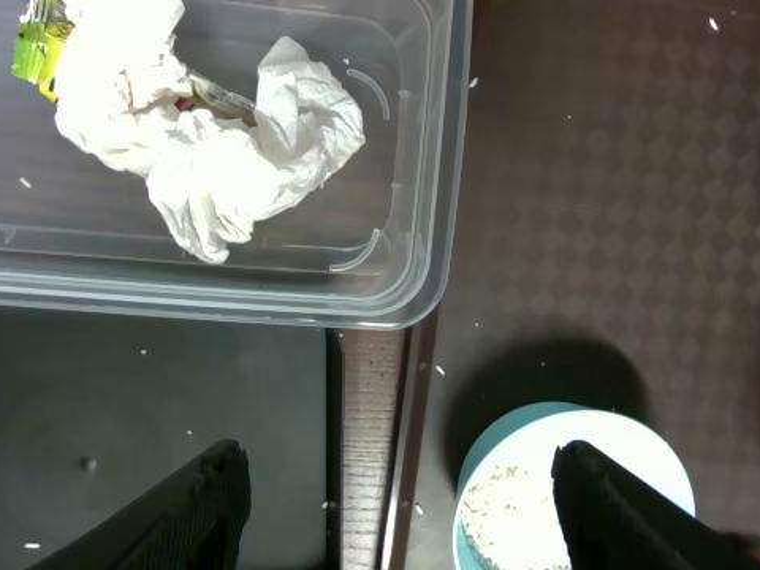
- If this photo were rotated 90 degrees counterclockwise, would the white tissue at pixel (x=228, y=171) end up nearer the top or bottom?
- bottom
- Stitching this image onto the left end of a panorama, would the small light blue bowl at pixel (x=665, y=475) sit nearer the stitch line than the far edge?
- yes
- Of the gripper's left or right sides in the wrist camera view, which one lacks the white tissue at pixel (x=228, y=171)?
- right
